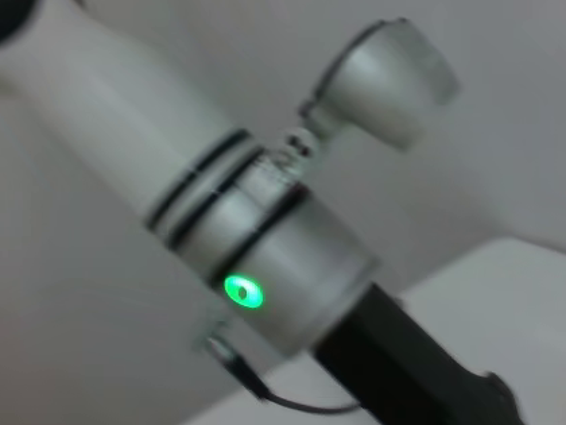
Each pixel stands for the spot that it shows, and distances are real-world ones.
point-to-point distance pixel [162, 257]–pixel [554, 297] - 70.1 cm
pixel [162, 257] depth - 129.2 cm
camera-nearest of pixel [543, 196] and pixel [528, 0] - pixel [528, 0]
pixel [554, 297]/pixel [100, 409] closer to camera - pixel [554, 297]
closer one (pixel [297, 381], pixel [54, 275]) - pixel [297, 381]
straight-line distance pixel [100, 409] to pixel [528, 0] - 102.8 cm
